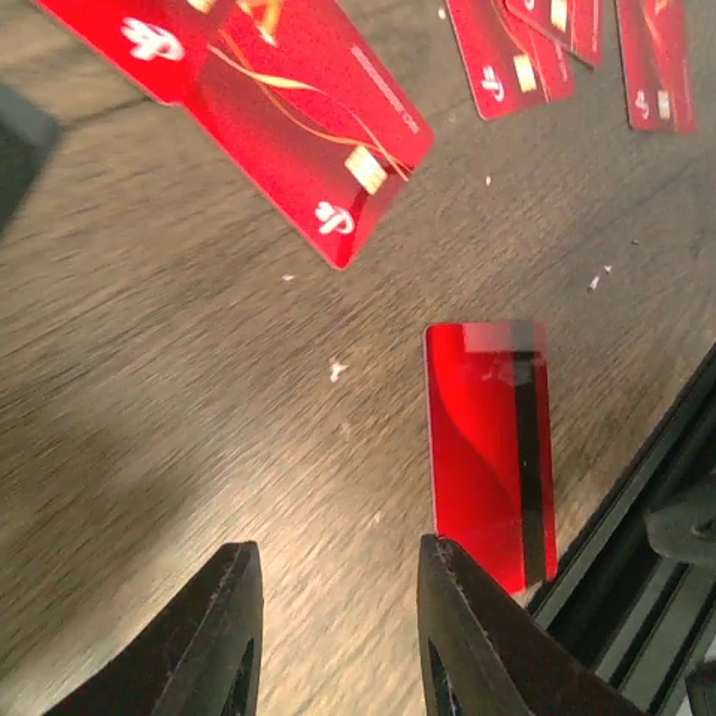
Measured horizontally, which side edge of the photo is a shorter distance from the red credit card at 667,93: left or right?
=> right
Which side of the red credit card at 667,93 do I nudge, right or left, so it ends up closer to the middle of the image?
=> right
